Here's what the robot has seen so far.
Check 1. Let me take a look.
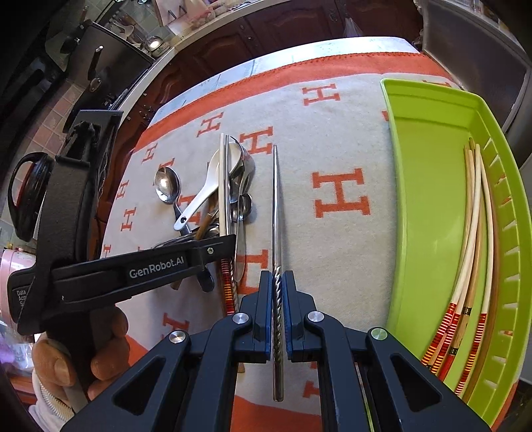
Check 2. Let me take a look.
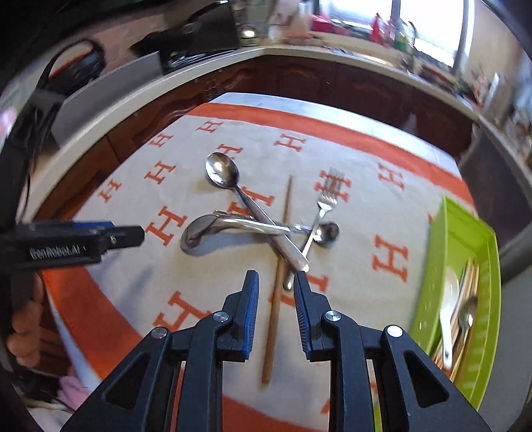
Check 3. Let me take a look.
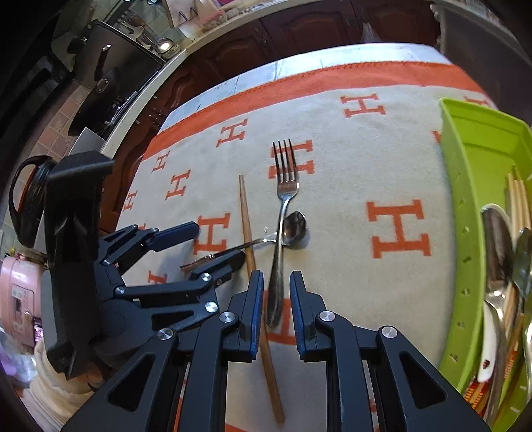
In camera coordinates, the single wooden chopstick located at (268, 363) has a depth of 0.133 metres.
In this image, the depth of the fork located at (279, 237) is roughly 0.167 metres.
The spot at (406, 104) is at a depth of 0.160 metres.
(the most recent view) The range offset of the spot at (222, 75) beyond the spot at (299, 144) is 0.535 metres.
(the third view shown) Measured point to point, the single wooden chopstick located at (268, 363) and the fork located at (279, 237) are 0.103 metres apart.
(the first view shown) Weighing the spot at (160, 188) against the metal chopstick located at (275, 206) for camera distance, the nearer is the metal chopstick located at (275, 206).
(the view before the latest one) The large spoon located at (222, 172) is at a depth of 0.261 metres.
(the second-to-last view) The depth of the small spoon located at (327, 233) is 0.216 metres.
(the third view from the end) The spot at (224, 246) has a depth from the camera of 0.161 metres.
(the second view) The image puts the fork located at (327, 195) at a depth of 0.255 metres.
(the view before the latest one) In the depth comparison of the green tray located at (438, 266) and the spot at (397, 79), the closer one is the green tray located at (438, 266).
